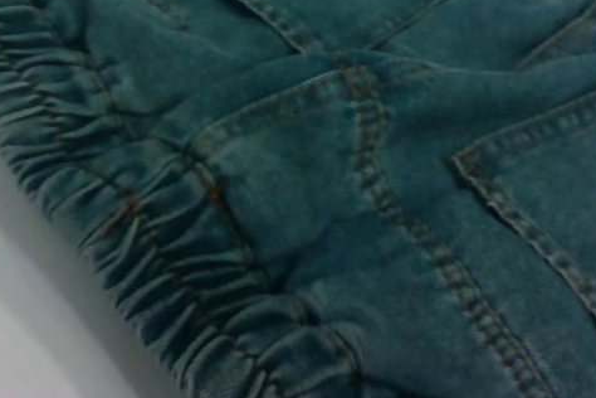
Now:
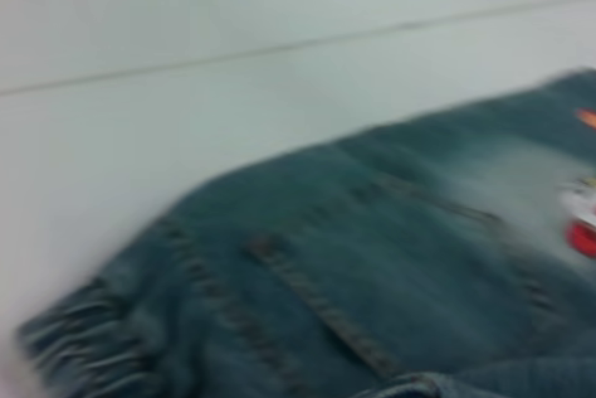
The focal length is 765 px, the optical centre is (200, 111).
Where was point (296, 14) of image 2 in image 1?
out of view
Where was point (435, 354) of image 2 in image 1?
[325, 10]
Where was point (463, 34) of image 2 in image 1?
out of view
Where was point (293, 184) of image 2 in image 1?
out of view
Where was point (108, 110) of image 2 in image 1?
out of view
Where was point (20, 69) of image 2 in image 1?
out of view
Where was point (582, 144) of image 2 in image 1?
out of view
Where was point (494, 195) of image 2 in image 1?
out of view
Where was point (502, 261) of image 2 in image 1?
out of view
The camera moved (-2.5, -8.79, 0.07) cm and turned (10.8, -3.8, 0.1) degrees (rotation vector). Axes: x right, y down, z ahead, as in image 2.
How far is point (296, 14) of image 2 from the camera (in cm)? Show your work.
Match in image 1: out of view, so can't triangulate
Depth by eye ~ 60.4 cm
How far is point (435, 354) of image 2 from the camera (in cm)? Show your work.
Match in image 1: (325, 10)
Lens distortion: small
With the camera's turn undone = (325, 10) rotated by (-10.8, 3.8, -0.1) degrees = (377, 154)
Parallax in y = 154 - 354 = -200 px
Pixels from centre = 154 - 111 = 43 px
Depth = (focal length * move down - pixels from centre * move ahead) / parallax = (765 * (-8.79) - 43 * 0.07) / (-200) = (-6724.35 - 3.01) / (-200) = -6727.36 / (-200) = 33.6 cm
